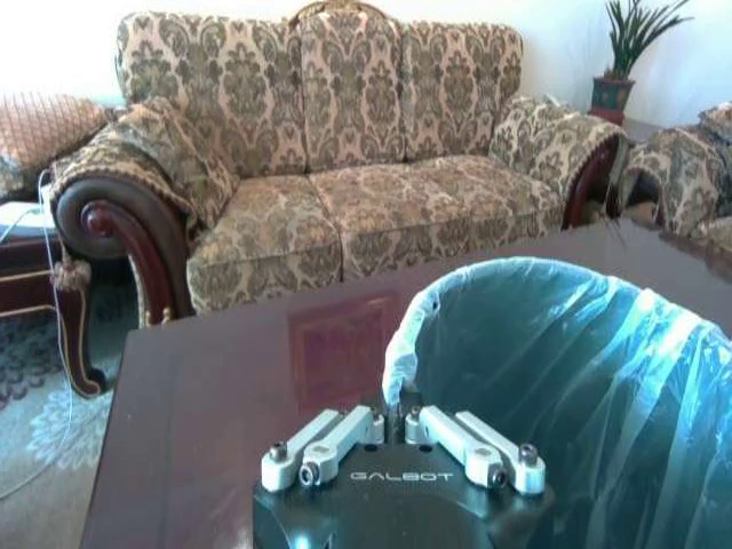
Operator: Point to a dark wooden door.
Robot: I can't find the dark wooden door in this picture.
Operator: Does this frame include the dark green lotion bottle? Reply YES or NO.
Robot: NO.
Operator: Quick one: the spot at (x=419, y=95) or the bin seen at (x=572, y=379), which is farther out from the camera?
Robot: The spot at (x=419, y=95).
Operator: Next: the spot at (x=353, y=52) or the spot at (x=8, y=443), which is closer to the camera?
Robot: The spot at (x=8, y=443).
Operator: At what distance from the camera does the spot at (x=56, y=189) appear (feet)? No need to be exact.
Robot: 3 feet.
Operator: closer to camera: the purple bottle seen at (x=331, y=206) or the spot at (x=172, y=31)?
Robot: No purple bottle in view, so I can't say.
